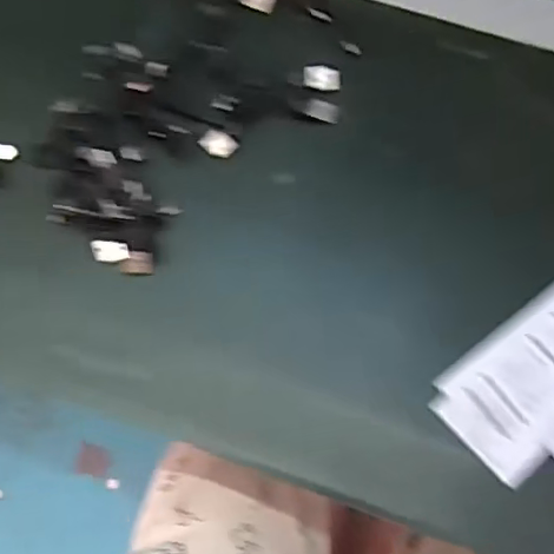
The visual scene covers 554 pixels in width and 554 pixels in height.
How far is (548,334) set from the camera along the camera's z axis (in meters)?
0.36

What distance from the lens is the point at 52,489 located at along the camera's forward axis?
1.06m

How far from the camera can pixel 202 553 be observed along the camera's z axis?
0.46 m

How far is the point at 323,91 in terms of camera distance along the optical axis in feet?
1.36

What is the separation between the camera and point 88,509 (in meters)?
1.05

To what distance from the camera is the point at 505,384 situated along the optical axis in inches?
13.86

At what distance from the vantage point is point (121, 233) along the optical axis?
37.4 cm

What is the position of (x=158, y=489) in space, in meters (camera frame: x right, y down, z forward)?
(-0.092, 0.166, 0.505)

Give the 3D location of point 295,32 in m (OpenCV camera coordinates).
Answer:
(0.012, -0.159, 0.441)

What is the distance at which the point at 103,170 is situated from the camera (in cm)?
37.3

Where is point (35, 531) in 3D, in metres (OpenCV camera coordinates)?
(-0.388, 0.409, 1.042)

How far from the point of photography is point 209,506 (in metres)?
0.47
